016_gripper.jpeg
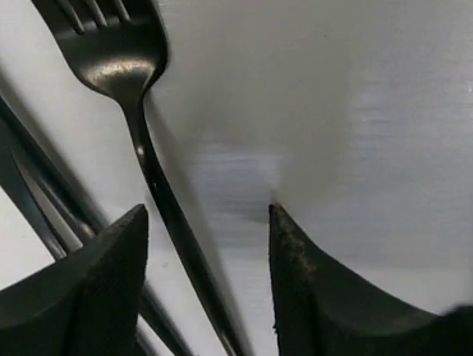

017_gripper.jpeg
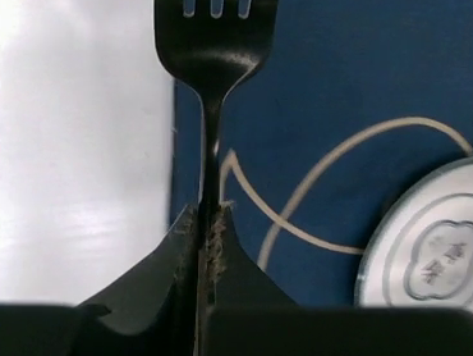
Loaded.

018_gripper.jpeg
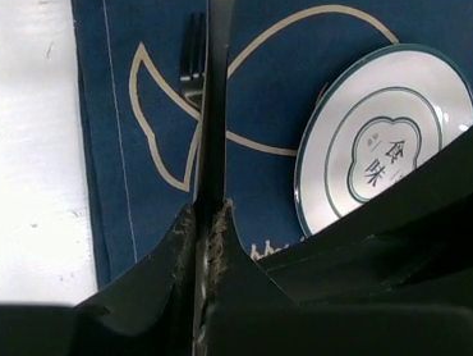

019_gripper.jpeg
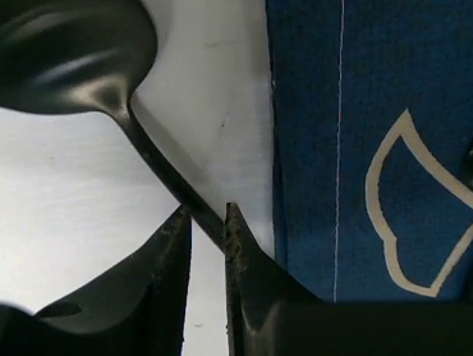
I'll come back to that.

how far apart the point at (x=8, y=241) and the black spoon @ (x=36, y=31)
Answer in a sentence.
The 3D distance between the point at (x=8, y=241) and the black spoon @ (x=36, y=31) comes to 8.6 cm.
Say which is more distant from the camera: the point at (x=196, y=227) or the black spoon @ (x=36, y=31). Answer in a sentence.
Comparing how far the point at (x=196, y=227) and the black spoon @ (x=36, y=31) are from the camera, the farther is the point at (x=196, y=227).
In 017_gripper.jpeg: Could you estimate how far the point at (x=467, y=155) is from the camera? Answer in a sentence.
In camera coordinates, the point at (x=467, y=155) has a depth of 38.4 cm.
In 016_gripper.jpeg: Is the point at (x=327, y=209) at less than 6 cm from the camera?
No
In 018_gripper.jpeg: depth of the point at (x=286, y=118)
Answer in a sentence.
In camera coordinates, the point at (x=286, y=118) has a depth of 35.3 cm.
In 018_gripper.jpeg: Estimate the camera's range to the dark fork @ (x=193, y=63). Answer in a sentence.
Along the camera's viewing axis, the dark fork @ (x=193, y=63) is 31.0 cm out.
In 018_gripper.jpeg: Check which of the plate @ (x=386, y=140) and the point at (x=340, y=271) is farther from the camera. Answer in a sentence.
Depth comparison of the plate @ (x=386, y=140) and the point at (x=340, y=271): the farther is the plate @ (x=386, y=140).
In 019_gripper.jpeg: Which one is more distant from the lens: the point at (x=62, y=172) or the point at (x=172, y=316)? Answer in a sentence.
For the point at (x=62, y=172) versus the point at (x=172, y=316), the deeper object is the point at (x=62, y=172).
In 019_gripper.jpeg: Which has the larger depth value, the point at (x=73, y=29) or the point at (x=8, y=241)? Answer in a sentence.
Of the point at (x=73, y=29) and the point at (x=8, y=241), the camera is farther from the point at (x=8, y=241).
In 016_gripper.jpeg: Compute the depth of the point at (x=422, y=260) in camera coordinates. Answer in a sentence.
From where the picture was taken, the point at (x=422, y=260) is about 15.6 cm away.
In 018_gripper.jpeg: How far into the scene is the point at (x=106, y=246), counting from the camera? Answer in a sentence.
The distance between the lens and the point at (x=106, y=246) is 32.3 cm.
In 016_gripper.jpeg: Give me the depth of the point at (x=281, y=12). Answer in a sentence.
The distance from the camera to the point at (x=281, y=12) is 11.4 cm.
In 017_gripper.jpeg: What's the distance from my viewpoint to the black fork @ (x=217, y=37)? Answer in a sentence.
The camera is separated from the black fork @ (x=217, y=37) by 12.2 cm.
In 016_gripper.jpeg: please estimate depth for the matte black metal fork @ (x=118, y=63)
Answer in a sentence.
Seen from the camera, the matte black metal fork @ (x=118, y=63) lies at a depth of 12.5 cm.
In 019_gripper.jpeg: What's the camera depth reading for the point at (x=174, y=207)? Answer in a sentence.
The point at (x=174, y=207) lies at roughly 16.4 cm from the camera.
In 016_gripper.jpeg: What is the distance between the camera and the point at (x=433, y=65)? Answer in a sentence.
The point at (x=433, y=65) lies at roughly 11.8 cm from the camera.
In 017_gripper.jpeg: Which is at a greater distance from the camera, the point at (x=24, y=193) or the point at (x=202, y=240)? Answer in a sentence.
Between the point at (x=24, y=193) and the point at (x=202, y=240), the object deeper in the scene is the point at (x=24, y=193).
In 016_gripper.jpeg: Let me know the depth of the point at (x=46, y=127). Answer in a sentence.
The z-distance from the camera to the point at (x=46, y=127) is 14.1 cm.
